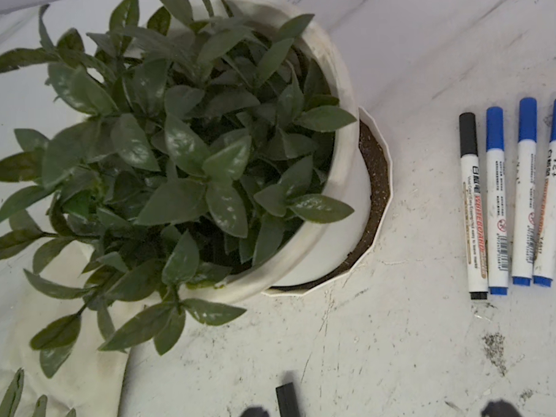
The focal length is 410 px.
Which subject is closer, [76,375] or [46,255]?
[46,255]

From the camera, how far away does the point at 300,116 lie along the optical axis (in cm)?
19.5

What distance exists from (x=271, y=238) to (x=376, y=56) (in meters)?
0.238

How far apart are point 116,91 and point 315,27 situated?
10.1cm

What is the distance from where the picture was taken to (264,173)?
19.5cm

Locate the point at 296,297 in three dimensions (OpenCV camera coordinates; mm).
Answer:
(18, 66, 340)

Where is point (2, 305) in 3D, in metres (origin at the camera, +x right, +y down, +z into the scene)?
(-0.244, 0.082, 0.454)

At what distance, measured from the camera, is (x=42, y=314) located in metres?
0.422

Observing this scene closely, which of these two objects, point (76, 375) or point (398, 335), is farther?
point (76, 375)

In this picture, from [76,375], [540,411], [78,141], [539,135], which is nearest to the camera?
[78,141]

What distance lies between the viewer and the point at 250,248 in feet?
0.629

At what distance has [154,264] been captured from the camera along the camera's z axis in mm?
202

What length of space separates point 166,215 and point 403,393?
22.3 centimetres

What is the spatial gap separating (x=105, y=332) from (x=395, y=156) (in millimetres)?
233

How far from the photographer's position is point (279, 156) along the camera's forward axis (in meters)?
0.185

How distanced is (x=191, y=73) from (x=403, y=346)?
0.226 meters

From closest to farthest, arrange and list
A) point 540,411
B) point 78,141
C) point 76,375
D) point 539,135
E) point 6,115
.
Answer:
1. point 78,141
2. point 540,411
3. point 539,135
4. point 76,375
5. point 6,115

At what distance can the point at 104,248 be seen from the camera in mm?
208

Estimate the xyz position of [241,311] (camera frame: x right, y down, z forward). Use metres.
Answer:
(-0.013, 0.039, 0.177)

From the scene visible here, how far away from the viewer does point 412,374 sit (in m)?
0.290

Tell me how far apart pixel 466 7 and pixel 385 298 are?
0.248 metres

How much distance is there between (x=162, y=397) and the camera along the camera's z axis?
0.367 meters
